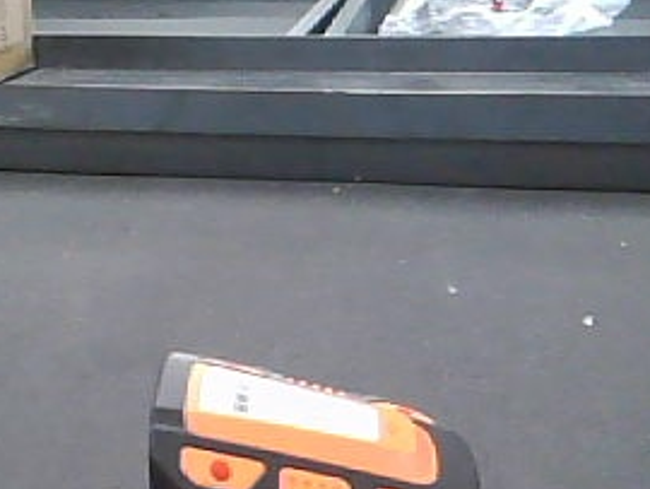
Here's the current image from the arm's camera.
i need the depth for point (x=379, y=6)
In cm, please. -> Depth: 179.2 cm.
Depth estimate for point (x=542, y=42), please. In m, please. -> 1.189 m, roughly.
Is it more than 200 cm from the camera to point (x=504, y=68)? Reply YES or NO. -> NO
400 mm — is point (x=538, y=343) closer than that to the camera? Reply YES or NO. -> NO
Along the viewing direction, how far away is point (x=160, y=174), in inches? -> I'd estimate 40.1 in.
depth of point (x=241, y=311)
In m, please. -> Point (x=241, y=311) sits about 0.789 m away.
